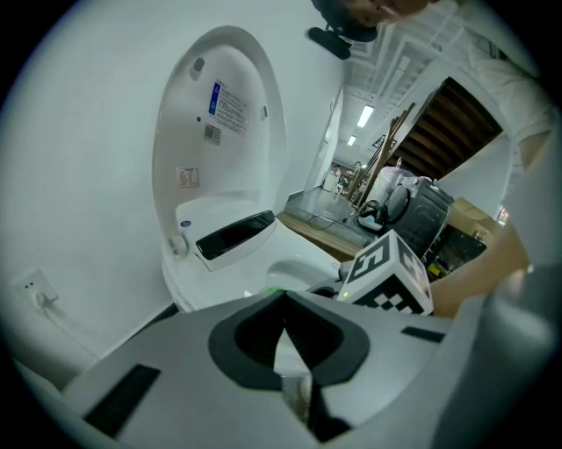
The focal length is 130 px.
| pixel (290, 223) camera range (m) | 1.25 |
| pixel (318, 139) depth estimate (m) | 1.61 |
| pixel (399, 224) ↔ pixel (253, 199) distance (m) | 1.58 |
| lens-to-pixel (165, 288) distance (m) | 0.38 |
| pixel (253, 199) depth from viewpoint (m) | 0.44 |
